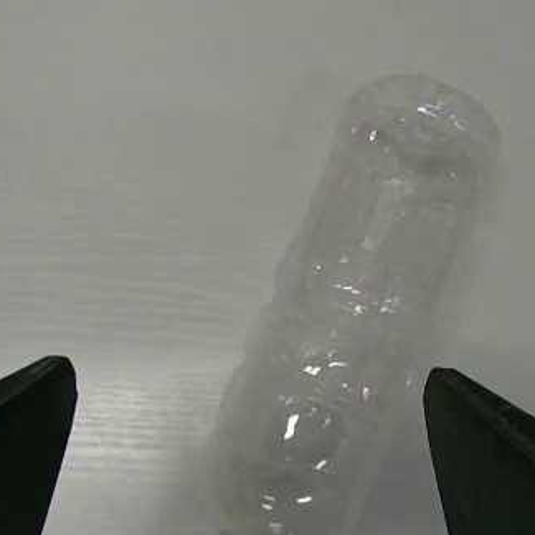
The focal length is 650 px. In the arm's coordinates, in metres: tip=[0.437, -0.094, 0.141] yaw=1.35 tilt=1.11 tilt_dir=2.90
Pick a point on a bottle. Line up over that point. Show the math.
Bottle: at (314, 397)
Where the gripper would land: (250, 416)
Error right in the image ≈ 0.027 m
Error up in the image ≈ 0.008 m
Image right, in the arm's axes = (cos(yaw), sin(yaw)) = (cos(1.35), sin(1.35)) = (0.219, 0.976)
Image up, in the arm's axes = (-sin(yaw), cos(yaw)) = (-0.976, 0.219)
Move = error right × image right + error up × image up = 0.027 × (0.219, 0.976) + 0.008 × (-0.976, 0.219) = (-0.002, 0.028) m
New position = tip + move = (0.437, -0.094) + (-0.002, 0.028) = (0.435, -0.066) m
Distance to move = √((-0.002)² + 0.028²) = 0.028 m
Lined up to begin with (within 0.02 m)? 0.028 ≥ 0.02, so no
